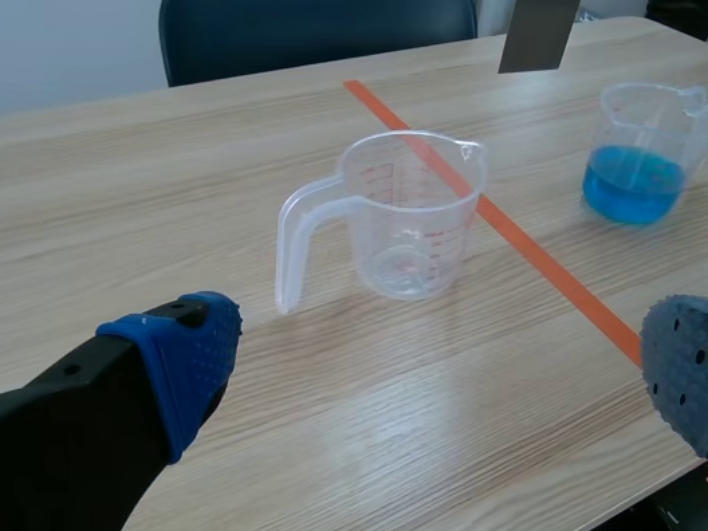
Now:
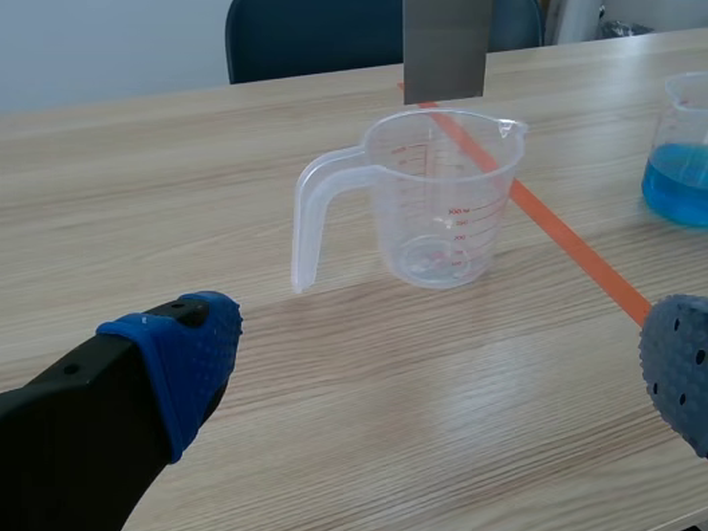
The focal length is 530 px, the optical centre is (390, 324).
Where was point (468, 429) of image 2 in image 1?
[457, 432]
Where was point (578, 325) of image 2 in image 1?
[540, 325]
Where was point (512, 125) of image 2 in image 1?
[473, 147]
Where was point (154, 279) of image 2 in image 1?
[136, 308]
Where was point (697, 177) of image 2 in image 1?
[630, 178]
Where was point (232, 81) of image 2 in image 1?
[171, 83]
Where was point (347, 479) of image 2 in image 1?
[358, 489]
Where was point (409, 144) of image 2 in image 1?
[377, 165]
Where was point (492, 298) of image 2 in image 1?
[462, 305]
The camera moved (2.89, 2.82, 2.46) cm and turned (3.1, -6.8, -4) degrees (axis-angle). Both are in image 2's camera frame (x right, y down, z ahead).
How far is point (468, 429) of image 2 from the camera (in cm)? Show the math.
In image 1: (457, 432)
Lens distortion: small
With the camera's turn undone = (457, 432) rotated by (-3.1, 6.8, 4) degrees = (514, 472)
Parallax in x = 514 - 468 = 46 px
Pixels from centre = 514 - 390 = 124 px
Depth = (focal length * move right - pixels from centre * move ahead) / parallax = (530 * 2.89 - 124 * 2.46) / 46 = (1531.7 - 305.04) / 46 = 1226.66 / 46 = 26.7 cm
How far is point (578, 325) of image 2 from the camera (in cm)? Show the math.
In image 1: (540, 325)
Lens distortion: small
With the camera's turn undone = (540, 325) rotated by (-3.1, 6.8, 4) degrees = (610, 368)
Parallax in y = 368 - 325 = 43 px
Pixels from centre = 368 - 324 = 44 px
Depth = (focal length * move down - pixels from centre * move ahead) / parallax = (530 * 2.82 - 44 * 2.46) / 43 = (1494.6 - 108.24) / 43 = 1386.36 / 43 = 32.2 cm
